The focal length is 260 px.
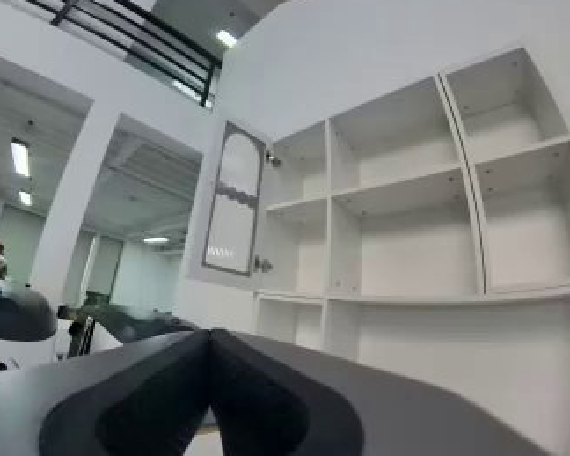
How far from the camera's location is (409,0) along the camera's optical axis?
3.732 ft

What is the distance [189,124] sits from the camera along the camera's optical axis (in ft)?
6.74

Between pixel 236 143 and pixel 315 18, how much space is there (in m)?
1.42

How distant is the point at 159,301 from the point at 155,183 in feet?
16.28

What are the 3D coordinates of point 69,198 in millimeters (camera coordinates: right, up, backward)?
(-1299, 161, -1267)

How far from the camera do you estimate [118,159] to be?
2.38m

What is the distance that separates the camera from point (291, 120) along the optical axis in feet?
4.95

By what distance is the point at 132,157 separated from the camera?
2.62 meters

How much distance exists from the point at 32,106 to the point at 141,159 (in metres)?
1.33

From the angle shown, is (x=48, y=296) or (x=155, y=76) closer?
(x=48, y=296)

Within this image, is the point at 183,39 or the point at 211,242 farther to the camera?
the point at 183,39

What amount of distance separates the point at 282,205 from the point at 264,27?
2108mm

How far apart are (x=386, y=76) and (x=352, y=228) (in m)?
0.76

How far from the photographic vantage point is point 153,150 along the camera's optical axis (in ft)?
8.24

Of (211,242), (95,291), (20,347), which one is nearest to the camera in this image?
(211,242)

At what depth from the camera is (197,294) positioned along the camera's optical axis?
161.5cm

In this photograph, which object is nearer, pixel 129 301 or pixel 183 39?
pixel 183 39

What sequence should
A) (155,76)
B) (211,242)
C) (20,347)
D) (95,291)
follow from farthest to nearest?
(95,291) → (155,76) → (20,347) → (211,242)

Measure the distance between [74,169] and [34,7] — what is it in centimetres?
167.5

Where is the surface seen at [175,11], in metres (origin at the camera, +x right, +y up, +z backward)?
(-1.596, 3.541, -3.239)

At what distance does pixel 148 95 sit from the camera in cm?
175.2

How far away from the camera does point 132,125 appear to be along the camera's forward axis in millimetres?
1730

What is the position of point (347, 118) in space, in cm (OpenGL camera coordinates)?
(24.6, 39.9, -96.9)
